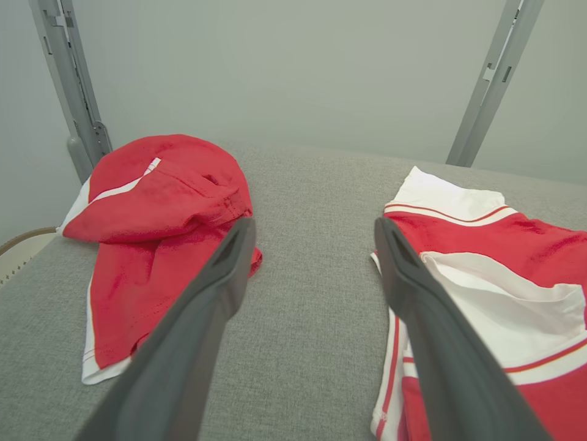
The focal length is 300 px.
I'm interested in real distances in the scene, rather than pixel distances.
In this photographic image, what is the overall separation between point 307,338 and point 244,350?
1.80 inches

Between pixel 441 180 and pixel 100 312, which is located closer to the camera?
pixel 100 312

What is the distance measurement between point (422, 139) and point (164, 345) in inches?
32.41

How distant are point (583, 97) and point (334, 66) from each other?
1.967ft

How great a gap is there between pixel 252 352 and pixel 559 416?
0.208 metres

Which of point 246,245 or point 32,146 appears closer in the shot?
point 246,245

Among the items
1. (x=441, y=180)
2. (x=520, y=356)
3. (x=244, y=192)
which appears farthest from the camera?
(x=441, y=180)

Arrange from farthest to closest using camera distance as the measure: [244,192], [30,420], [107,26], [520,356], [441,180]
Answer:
1. [107,26]
2. [441,180]
3. [244,192]
4. [520,356]
5. [30,420]

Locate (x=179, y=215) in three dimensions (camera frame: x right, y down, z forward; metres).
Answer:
(-0.093, -0.004, 0.247)

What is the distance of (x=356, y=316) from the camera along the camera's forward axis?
0.238m

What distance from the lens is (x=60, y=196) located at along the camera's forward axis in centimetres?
70.3

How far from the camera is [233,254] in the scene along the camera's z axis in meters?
0.086

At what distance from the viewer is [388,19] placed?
2.011ft

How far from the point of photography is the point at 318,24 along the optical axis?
0.634 m

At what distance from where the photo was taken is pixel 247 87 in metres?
0.736

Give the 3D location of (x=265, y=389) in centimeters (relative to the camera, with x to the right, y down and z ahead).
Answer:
(-1.8, 11.1, 19.9)

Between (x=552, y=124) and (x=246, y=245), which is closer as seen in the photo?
(x=246, y=245)

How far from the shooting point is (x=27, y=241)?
586mm

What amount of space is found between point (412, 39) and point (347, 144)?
28.1 cm

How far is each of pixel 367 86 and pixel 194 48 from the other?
0.421m

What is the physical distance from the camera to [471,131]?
73.5 cm

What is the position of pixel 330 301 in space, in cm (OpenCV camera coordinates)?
(3.1, 6.6, 24.8)

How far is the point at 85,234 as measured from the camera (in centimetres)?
28.1
